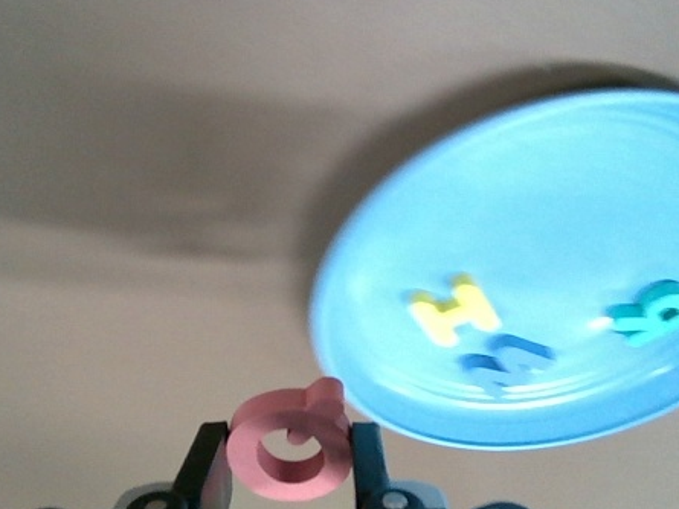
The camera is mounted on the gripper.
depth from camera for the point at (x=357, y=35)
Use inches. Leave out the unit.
7.3
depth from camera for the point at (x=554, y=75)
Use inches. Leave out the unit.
7.8
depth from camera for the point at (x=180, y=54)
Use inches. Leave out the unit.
7.4
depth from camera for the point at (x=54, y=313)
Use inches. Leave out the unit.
10.3
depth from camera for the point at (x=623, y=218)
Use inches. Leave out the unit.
9.3
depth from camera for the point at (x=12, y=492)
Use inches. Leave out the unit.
14.3
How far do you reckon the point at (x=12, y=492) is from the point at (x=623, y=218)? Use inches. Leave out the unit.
14.8
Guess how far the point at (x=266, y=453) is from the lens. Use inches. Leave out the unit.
6.4
